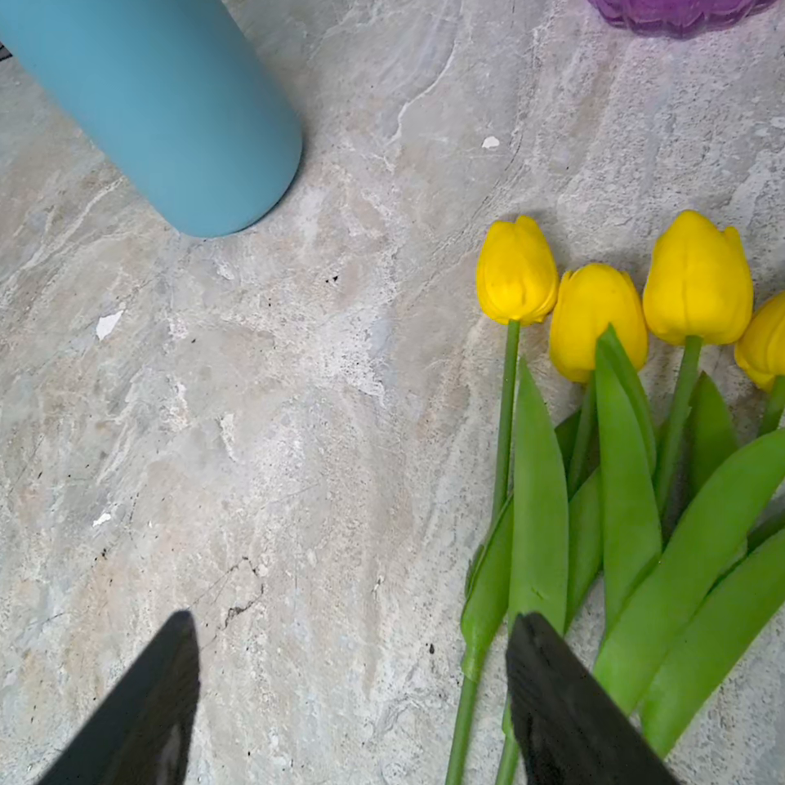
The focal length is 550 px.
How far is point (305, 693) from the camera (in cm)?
22.3
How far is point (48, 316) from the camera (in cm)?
37.6
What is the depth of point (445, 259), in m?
0.281
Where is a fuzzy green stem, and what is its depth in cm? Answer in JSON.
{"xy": [693, 341], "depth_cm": 20.0}
